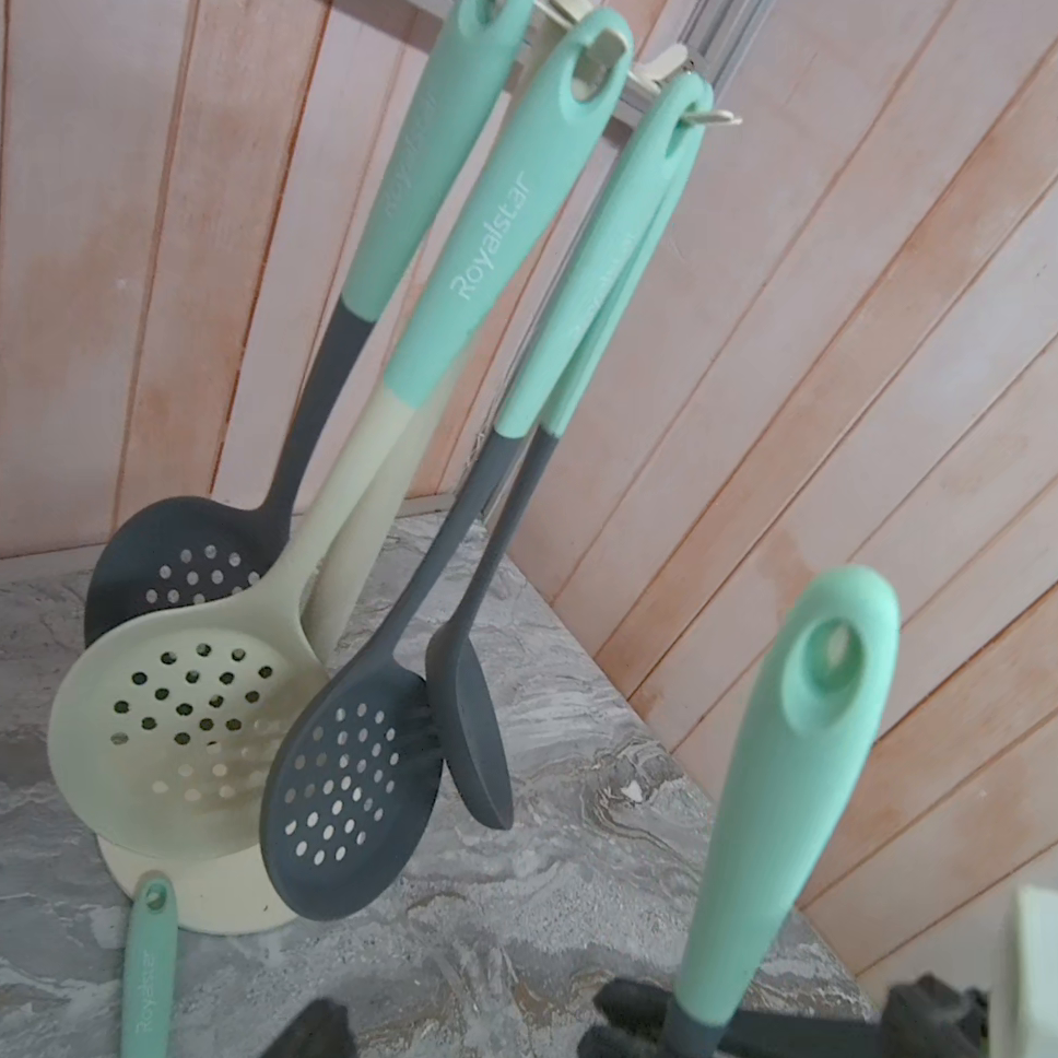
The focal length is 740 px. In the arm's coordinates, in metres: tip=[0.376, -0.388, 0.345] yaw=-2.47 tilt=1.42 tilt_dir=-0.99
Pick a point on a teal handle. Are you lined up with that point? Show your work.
Teal handle: pixel (473, 55)
Spot straight below the gripper: below the picture
Error right in the picture ≈ -0.076 m
Error up in the picture ≈ 0.176 m
Picture right, in the arm's axes = (cos(yaw), sin(yaw)) = (cos(-2.47), sin(-2.47)) = (-0.783, -0.622)
Picture up, in the arm's axes = (-sin(yaw), cos(yaw)) = (0.622, -0.783)
Move = error right × picture right + error up × picture up = -0.076 × (-0.783, -0.622) + 0.176 × (0.622, -0.783) = (0.169, -0.091) m
Target = tip + move = (0.376, -0.388) + (0.169, -0.091) = (0.545, -0.479) m
Length of the move = √(0.169² + (-0.091)²) = 0.192 m
Lined up (within 0.02 m)? 0.192 ≥ 0.02, so no
